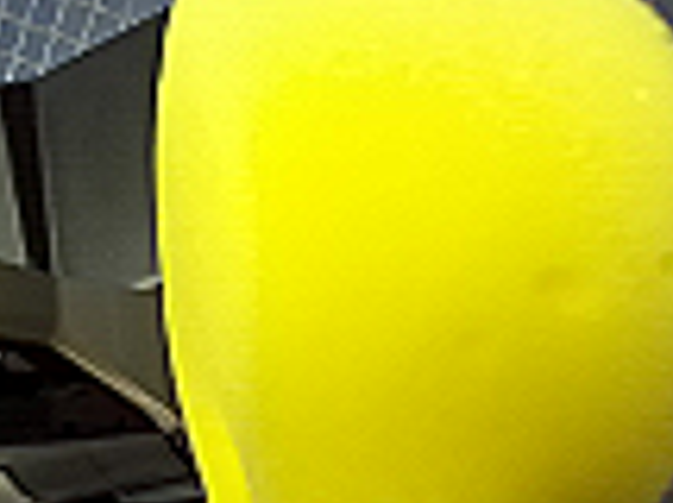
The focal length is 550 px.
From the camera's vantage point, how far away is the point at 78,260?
452 mm

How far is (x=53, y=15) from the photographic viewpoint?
2.447ft

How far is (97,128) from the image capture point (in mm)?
472

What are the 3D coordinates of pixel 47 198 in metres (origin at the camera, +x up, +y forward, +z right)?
(0.050, 0.470, -0.264)

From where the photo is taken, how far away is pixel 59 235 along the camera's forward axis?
0.462 metres

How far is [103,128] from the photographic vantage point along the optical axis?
0.470 meters

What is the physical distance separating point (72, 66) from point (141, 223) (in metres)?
0.184

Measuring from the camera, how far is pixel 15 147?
456 millimetres

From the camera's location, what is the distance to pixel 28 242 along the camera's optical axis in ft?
1.442

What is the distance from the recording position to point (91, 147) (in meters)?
0.470

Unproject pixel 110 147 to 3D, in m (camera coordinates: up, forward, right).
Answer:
(0.092, 0.464, -0.200)
